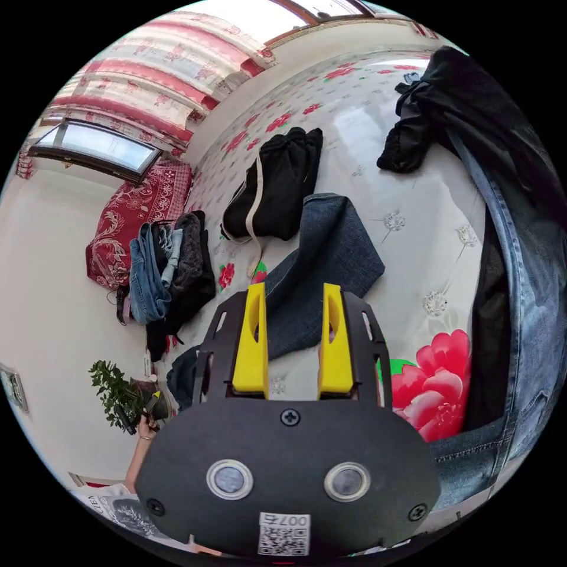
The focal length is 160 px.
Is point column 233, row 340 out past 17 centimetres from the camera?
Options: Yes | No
No
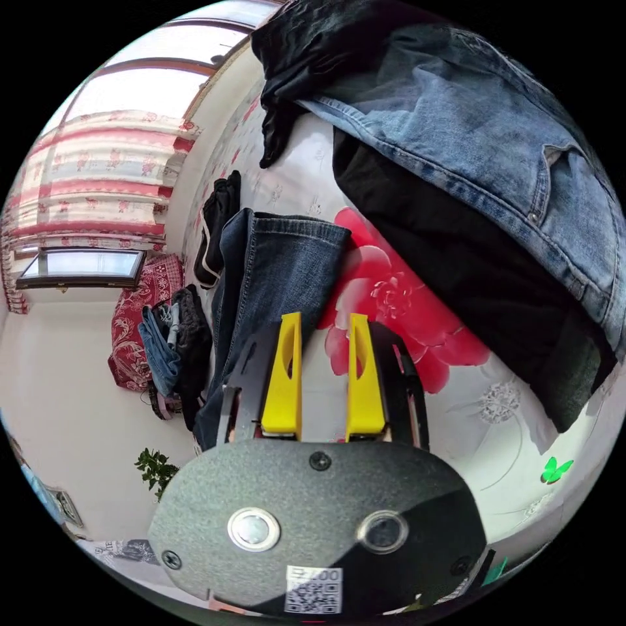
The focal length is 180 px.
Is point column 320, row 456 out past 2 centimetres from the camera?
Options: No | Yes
Yes
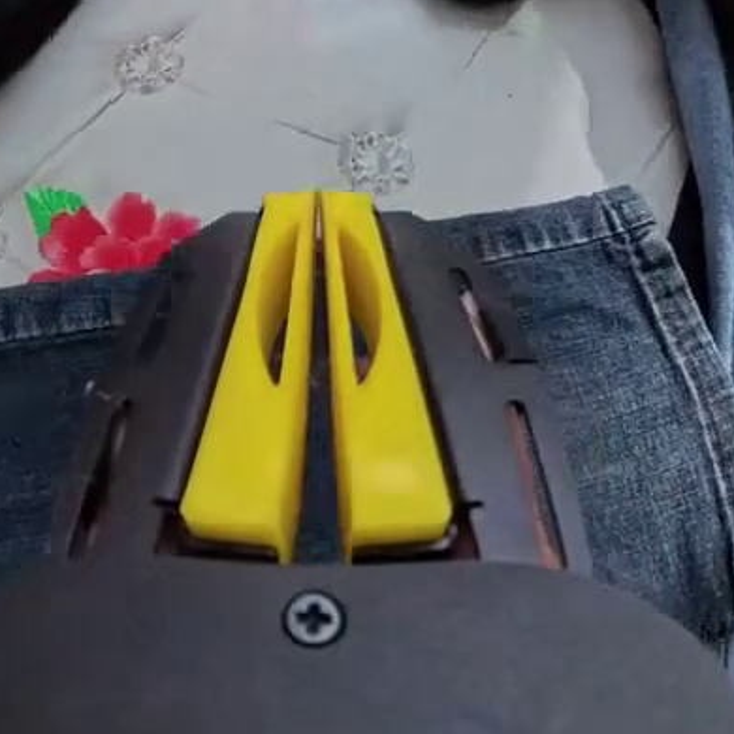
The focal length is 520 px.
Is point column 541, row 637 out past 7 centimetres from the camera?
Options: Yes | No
No
